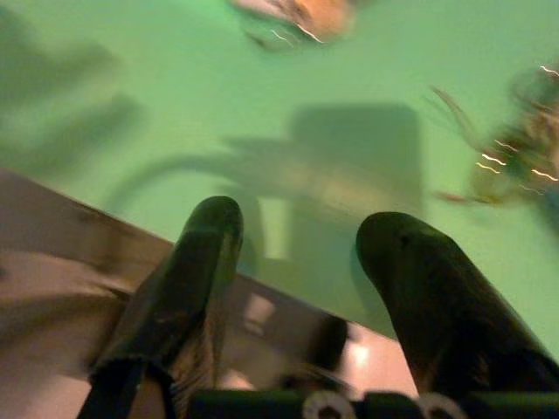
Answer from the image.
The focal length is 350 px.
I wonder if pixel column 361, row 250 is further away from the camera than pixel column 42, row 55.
no
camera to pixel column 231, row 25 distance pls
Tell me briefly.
Pixel column 231, row 25 sits about 138 millimeters away.
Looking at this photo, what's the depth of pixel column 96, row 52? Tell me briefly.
About 139 millimeters.
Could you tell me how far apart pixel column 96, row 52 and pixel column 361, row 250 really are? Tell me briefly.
About 126 millimeters apart.
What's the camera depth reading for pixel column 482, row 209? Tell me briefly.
The depth is 119 millimeters.
